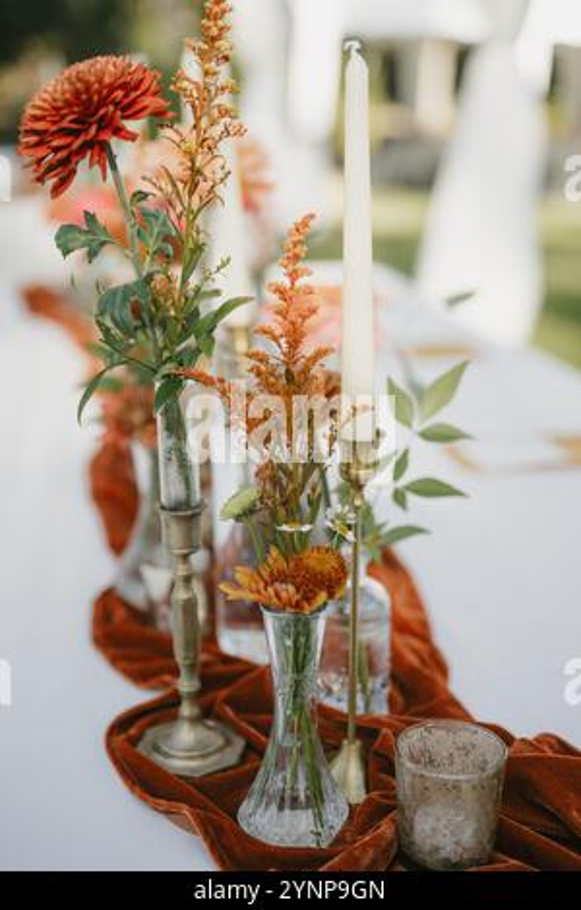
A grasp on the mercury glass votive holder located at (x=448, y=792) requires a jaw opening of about 0.06 m.
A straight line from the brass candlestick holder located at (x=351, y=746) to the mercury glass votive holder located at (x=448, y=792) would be 0.12 m long.
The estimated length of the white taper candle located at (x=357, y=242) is 0.24 m.
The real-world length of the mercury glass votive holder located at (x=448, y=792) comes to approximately 0.09 m.
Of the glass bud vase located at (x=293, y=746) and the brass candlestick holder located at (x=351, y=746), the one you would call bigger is the brass candlestick holder.
